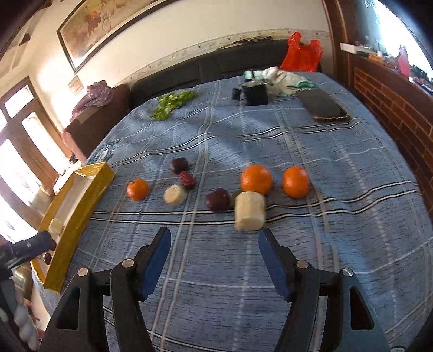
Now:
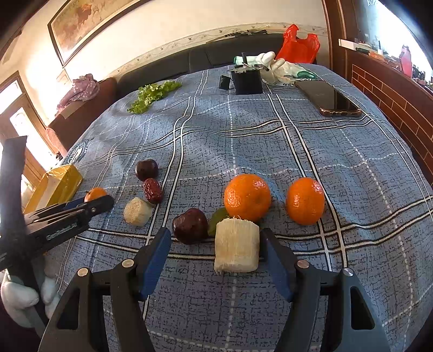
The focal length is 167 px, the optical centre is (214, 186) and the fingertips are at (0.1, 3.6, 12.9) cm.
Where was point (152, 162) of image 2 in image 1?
[184, 160]
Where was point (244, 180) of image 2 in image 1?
[254, 168]
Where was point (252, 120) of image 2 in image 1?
[259, 127]
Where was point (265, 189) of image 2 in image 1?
[268, 175]
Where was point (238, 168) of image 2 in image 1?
[250, 162]
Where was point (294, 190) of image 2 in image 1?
[287, 175]
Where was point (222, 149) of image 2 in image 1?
[237, 149]
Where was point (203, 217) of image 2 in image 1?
[226, 195]
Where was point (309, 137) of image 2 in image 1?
[302, 139]
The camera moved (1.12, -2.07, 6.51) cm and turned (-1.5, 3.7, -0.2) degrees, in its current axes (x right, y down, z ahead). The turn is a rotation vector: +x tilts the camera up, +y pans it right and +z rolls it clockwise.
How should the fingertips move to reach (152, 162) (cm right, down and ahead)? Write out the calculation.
In image 1: (184, 160)
Lens distortion: too large to triangulate
Depth ≈ 19.3 cm
Right of the camera ≈ -7.6 cm
Down from the camera ≈ -2.9 cm
From the fingertips = (right, down, depth) - fingertips = (-7.6, -2.9, 19.3) - (0.1, 3.6, 12.9) = (-7.7, -6.5, 6.4) cm
Between the fingers? no
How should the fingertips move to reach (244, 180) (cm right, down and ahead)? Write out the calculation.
In image 1: (254, 168)
Lens distortion: small
Without the rotation = (254, 168) rotated by (1.5, -3.7, 0.2) degrees = (243, 164)
Parallax in y = 164 - 180 = -16 px
Pixels from centre = 164 - 186 = -22 px
Depth = (focal length * move down - pixels from centre * move ahead) / parallax = (167 * (-2.07) - (-22) * 6.51) / (-16) = (-345.69 - (-143.22)) / (-16) = -202.47 / (-16) = 12.7 cm
Right of the camera = (x - centre x) * depth / focal length = (244 - 214) * 12.7 / 167 = 2.3 cm
Down from the camera = (y - centre y) * depth / focal length = (180 - 186) * 12.7 / 167 = -0.5 cm
From the fingertips = (right, down, depth) - fingertips = (2.3, -0.5, 12.7) - (0.1, 3.6, 12.9) = (2.2, -4.1, -0.2) cm
Between the fingers? no
